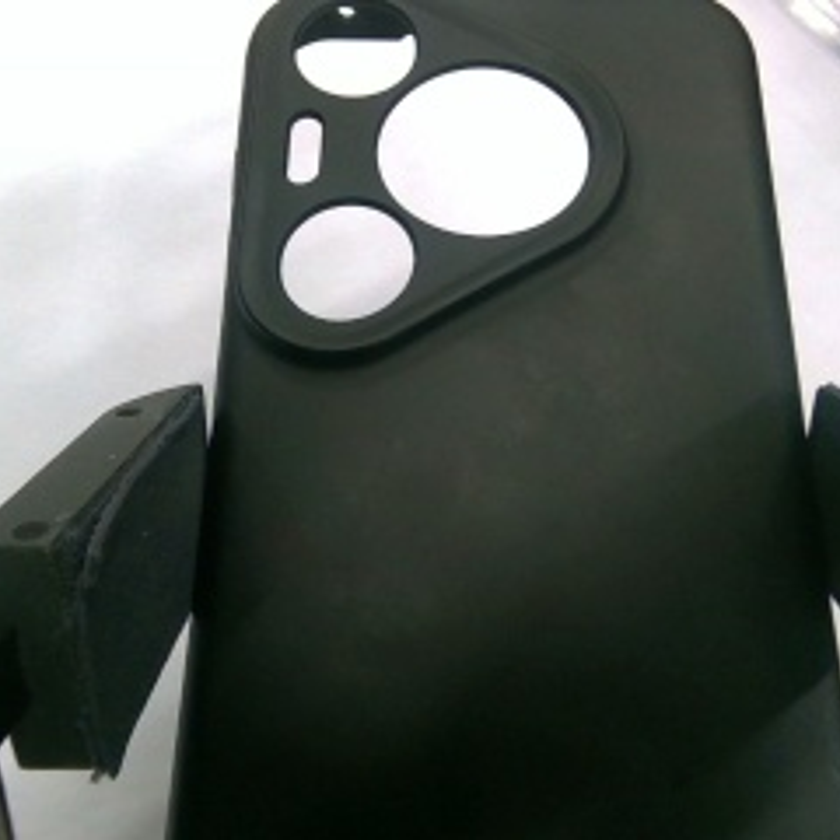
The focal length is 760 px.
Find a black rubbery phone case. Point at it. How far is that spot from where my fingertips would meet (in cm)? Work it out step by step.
Where the fingertips would meet: pixel (495, 433), depth: about 11.2 cm
Black rubbery phone case: pixel (512, 635), depth: about 7.7 cm
Forward = object depth - fingertip depth = 7.7 - 11.2 = -3.5 cm
Right of the fingertips: about -0.1 cm
Down from the fingertips: about 2.0 cm
Straight-line distance = sqrt(forward^2 + right^2 + down^2) = sqrt((-3.5)^2 + (-0.1)^2 + 2.0^2) = 4.0 cm
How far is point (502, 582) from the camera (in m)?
0.079
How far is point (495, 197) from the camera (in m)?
0.217
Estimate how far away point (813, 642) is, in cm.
7.8
